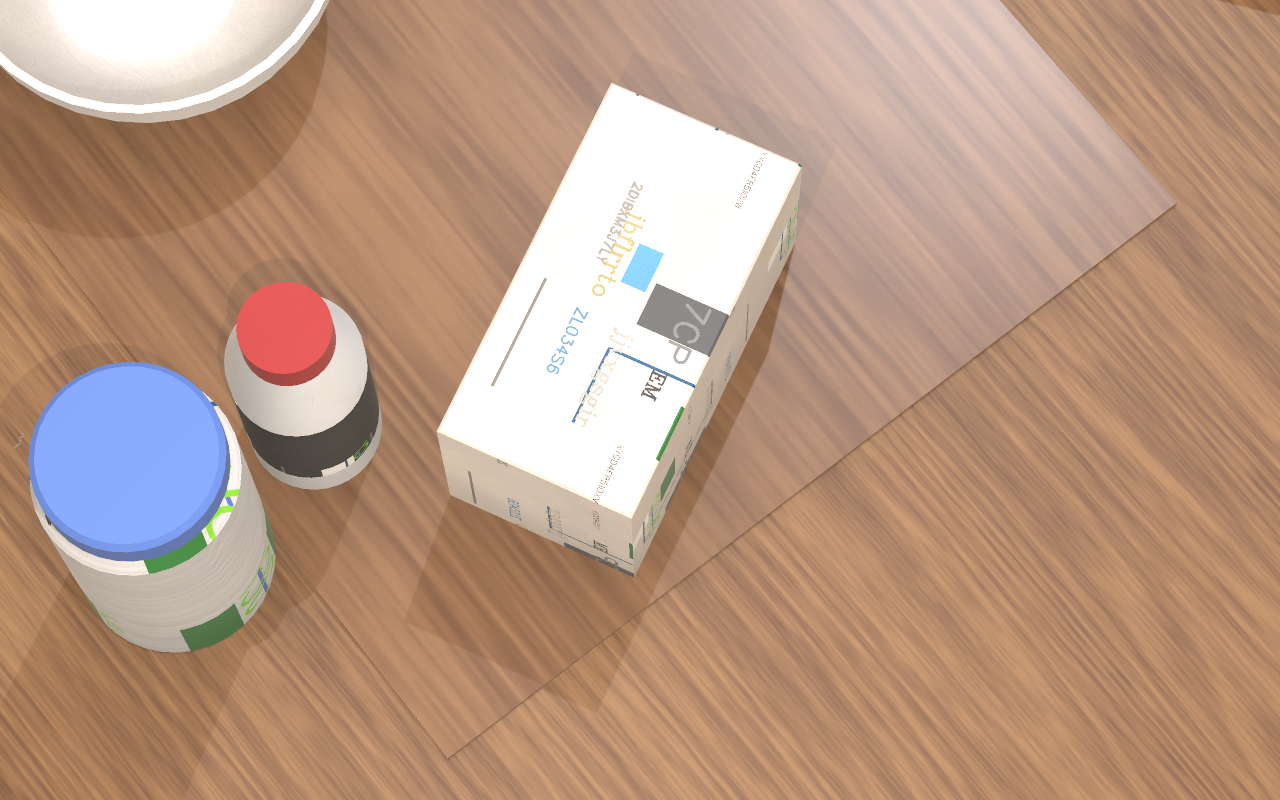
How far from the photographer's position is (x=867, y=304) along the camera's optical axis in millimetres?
1297

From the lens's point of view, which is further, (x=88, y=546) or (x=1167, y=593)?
(x=1167, y=593)

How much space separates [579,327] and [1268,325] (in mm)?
246

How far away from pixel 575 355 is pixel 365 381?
0.069m

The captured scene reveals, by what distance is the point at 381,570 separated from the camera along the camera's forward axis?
127.2cm

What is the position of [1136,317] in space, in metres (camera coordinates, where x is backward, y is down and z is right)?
(-1.297, -0.028, 0.169)

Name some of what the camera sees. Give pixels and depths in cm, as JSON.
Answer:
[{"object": "box", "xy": [621, 329], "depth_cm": 121.4}]

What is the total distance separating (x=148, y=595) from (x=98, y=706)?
91 millimetres

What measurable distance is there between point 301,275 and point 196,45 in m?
0.091

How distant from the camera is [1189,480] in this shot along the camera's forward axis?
128.0 centimetres

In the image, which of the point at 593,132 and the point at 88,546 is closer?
the point at 88,546

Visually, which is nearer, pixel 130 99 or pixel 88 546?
pixel 88 546

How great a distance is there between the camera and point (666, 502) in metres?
1.267

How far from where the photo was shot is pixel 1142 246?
1.304 metres

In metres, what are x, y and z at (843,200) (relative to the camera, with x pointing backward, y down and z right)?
(-1.308, -0.068, 0.070)

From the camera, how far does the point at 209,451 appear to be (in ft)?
3.771

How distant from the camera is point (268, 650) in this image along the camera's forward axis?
126.6cm

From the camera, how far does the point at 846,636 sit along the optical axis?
49.82 inches
